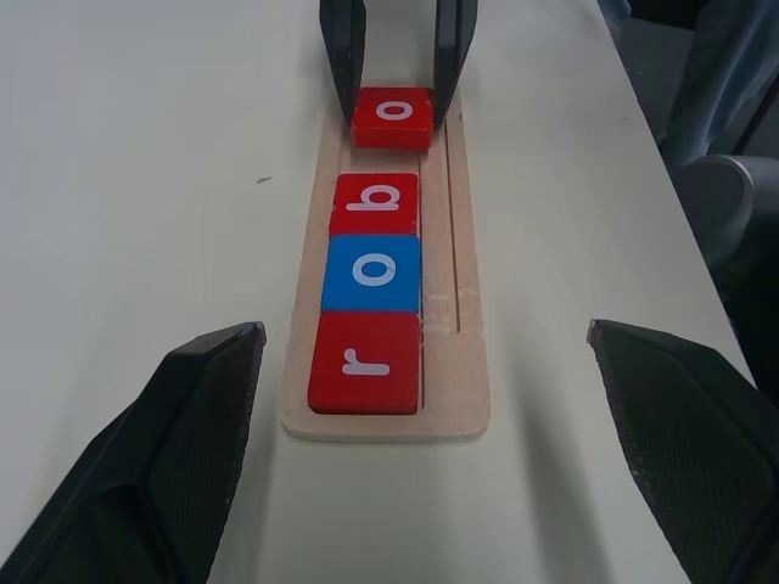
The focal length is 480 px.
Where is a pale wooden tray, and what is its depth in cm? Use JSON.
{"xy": [455, 383], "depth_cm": 13.1}
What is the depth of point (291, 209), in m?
0.182
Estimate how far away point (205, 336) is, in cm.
9.2
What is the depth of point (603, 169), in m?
0.184
